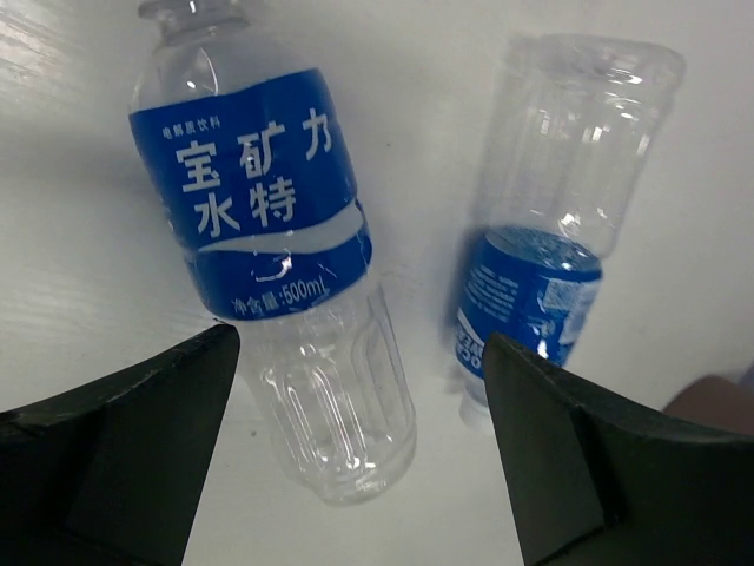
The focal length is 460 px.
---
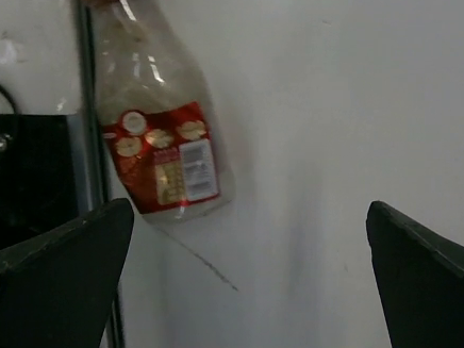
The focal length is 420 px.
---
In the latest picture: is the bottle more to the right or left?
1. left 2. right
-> 1.
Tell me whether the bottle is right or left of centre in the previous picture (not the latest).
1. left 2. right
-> 1.
